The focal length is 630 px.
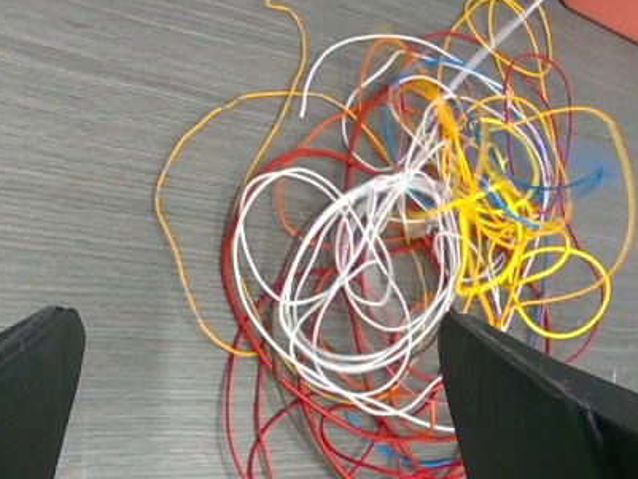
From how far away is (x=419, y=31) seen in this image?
1.358ft

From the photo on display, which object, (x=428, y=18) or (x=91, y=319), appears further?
(x=428, y=18)

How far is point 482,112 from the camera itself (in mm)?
430

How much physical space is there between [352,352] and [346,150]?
115mm

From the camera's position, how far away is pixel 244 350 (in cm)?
30.7

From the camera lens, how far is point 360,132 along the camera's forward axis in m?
0.370

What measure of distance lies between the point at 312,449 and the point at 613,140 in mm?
362

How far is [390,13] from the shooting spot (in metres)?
0.402

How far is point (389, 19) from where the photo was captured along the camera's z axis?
15.75 inches

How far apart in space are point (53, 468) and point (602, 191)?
1.538 ft

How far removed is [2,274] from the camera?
0.824 feet

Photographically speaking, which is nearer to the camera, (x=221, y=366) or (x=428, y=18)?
(x=221, y=366)

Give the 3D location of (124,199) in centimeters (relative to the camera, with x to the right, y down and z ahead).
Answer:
(-9.1, -1.9, 28.6)

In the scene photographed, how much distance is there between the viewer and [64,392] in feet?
0.439

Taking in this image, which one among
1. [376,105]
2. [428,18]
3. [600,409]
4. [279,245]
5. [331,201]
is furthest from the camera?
[428,18]

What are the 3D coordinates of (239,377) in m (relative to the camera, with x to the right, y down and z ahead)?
(-0.039, 0.068, 0.303)

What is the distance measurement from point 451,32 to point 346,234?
175 millimetres

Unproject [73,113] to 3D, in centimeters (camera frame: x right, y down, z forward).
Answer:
(-11.2, -5.8, 27.9)

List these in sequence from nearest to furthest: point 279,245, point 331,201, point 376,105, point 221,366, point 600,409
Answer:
point 600,409
point 221,366
point 279,245
point 331,201
point 376,105

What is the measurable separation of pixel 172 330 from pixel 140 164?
8.0 cm

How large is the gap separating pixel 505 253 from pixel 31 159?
288 millimetres

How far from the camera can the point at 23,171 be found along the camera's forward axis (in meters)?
0.263

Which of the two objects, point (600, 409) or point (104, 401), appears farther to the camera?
point (104, 401)
